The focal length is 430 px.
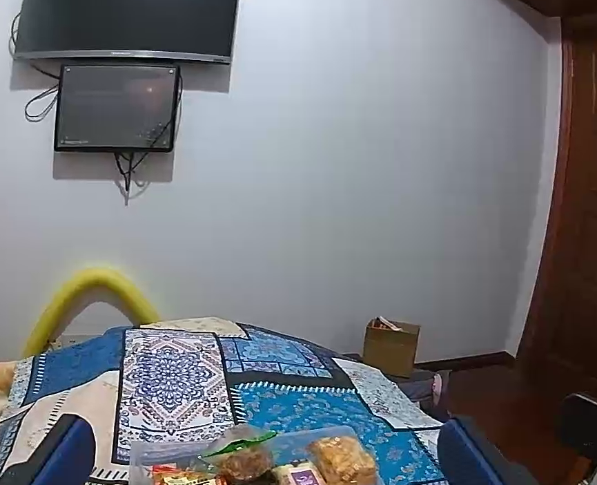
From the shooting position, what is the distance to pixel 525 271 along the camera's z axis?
2098 millimetres

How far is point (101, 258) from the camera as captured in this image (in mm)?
1334

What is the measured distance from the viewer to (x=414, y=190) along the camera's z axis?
5.668 feet

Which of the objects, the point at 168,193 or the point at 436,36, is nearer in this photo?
the point at 168,193

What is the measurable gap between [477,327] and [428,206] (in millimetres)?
760

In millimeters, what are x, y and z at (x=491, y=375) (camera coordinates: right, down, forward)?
(1054, 680, 2037)

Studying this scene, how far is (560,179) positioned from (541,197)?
15.6 cm

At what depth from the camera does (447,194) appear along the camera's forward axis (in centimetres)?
179.7

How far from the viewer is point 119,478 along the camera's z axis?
1.369 feet

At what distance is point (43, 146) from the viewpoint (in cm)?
118.8

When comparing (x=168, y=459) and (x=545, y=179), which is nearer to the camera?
(x=168, y=459)

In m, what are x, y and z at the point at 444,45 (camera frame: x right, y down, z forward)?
(0.643, -0.871, 1.643)

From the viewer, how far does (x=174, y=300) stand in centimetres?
145.9

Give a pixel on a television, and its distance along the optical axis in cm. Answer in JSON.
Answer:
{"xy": [129, 3], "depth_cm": 112.7}

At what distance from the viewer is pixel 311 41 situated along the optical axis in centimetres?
144.3

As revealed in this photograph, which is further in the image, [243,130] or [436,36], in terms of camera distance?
[436,36]

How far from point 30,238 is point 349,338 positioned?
51.83 inches

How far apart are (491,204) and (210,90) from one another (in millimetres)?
1379
